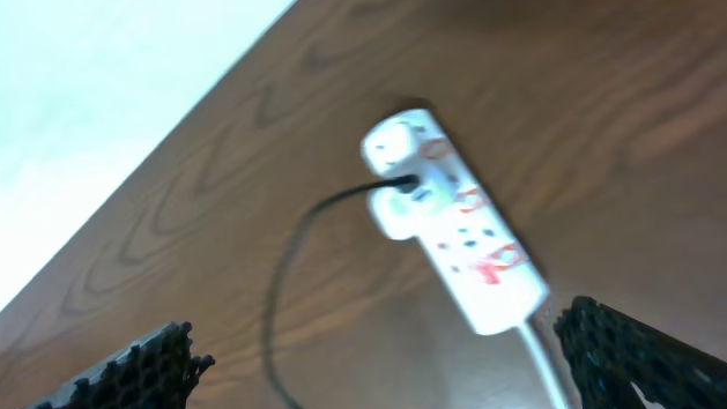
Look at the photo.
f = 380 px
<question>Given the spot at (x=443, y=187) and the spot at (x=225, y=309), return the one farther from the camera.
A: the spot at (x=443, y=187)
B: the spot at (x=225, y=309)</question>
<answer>B: the spot at (x=225, y=309)</answer>
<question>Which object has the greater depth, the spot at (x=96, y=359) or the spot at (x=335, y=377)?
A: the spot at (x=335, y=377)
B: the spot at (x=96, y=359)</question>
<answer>B: the spot at (x=96, y=359)</answer>
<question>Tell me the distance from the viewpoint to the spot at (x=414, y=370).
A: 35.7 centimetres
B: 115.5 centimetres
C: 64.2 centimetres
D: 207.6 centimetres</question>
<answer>A: 35.7 centimetres</answer>
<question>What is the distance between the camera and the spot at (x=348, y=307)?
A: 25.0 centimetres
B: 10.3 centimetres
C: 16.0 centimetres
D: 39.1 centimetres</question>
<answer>D: 39.1 centimetres</answer>
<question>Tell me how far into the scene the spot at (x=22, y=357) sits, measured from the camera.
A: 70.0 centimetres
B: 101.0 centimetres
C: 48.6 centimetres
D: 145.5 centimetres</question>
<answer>A: 70.0 centimetres</answer>
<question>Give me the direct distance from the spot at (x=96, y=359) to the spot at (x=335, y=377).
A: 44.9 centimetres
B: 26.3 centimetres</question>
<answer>A: 44.9 centimetres</answer>
